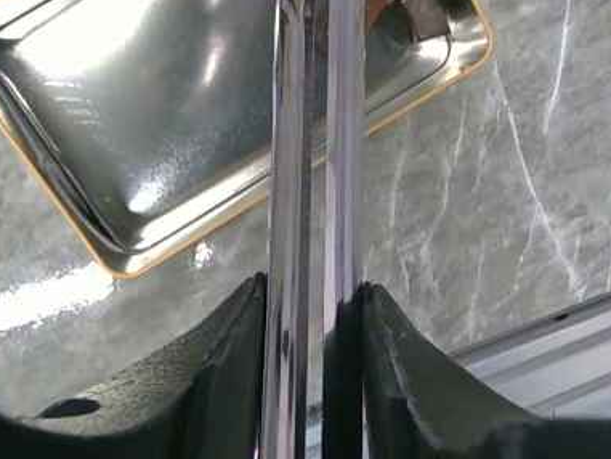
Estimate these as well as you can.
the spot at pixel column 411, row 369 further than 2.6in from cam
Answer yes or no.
yes
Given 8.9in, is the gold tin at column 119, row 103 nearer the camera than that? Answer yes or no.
no
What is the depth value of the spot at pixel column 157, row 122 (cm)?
29.3
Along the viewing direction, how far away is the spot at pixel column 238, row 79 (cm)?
29.5
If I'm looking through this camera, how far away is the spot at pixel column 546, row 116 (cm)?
33.0
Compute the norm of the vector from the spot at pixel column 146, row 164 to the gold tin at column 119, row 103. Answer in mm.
30
